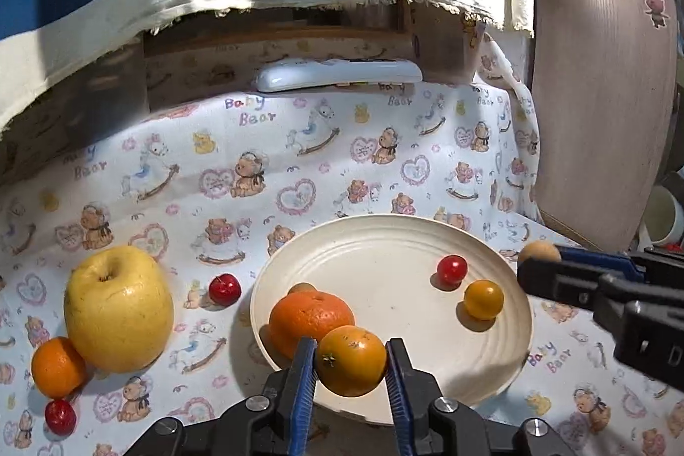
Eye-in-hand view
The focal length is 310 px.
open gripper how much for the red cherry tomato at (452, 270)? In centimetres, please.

Around 2.4 cm.

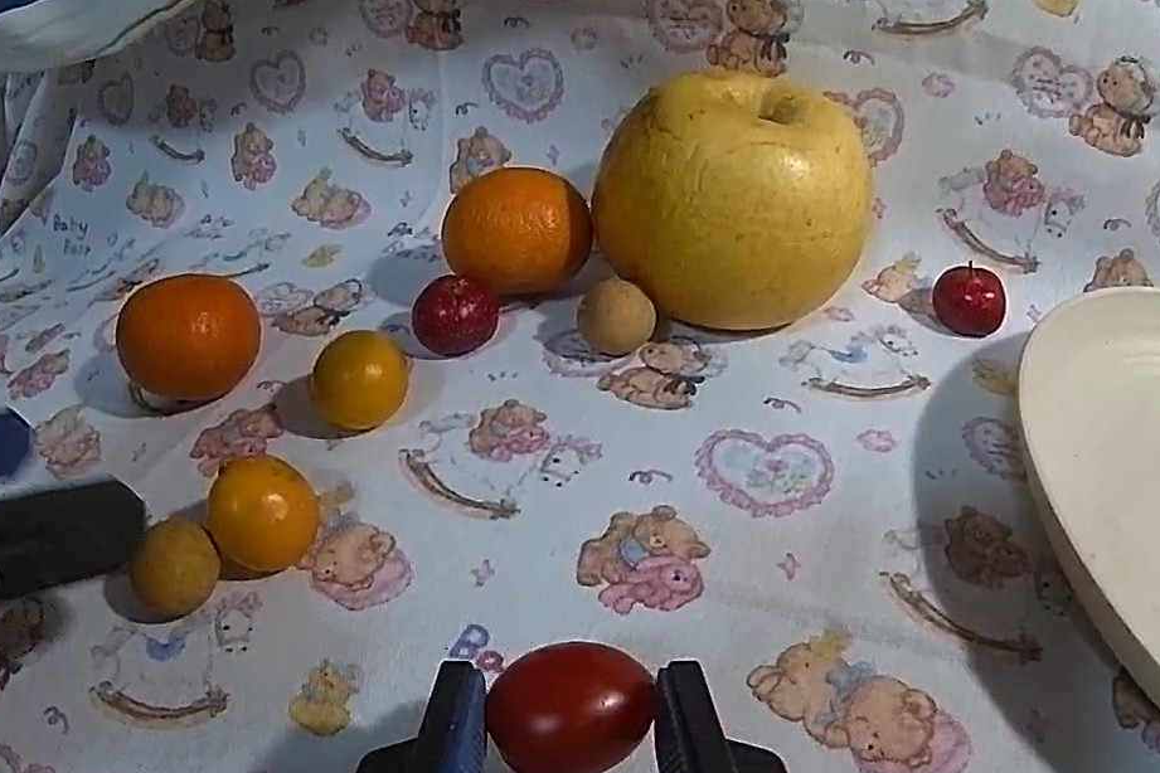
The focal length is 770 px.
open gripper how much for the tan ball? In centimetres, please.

Around 2.3 cm.

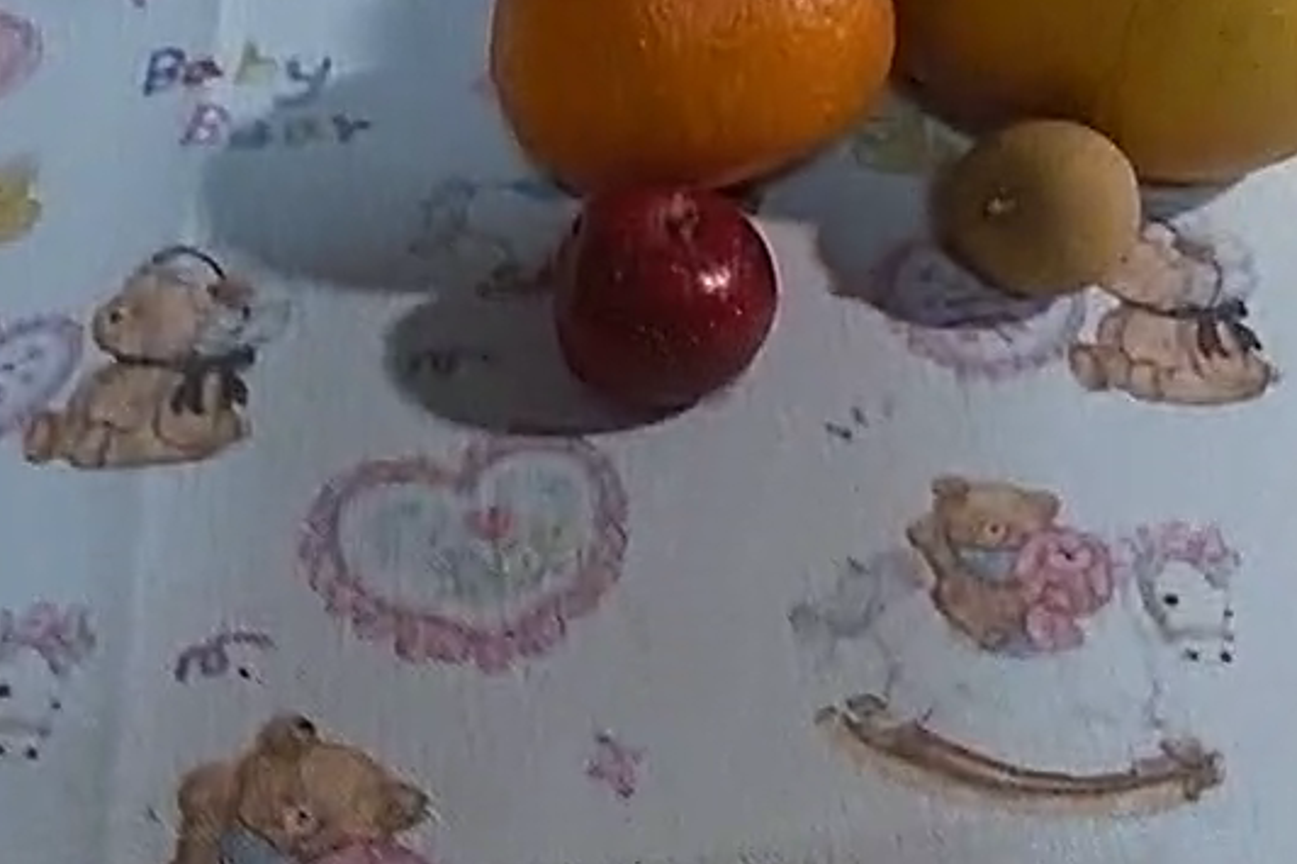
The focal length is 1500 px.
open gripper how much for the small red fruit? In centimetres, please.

Around 2.6 cm.

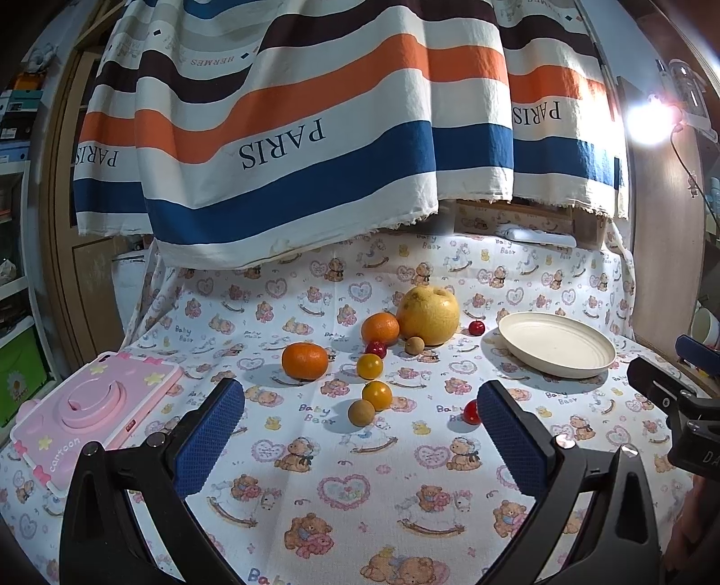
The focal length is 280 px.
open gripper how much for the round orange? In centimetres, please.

Around 4.9 cm.

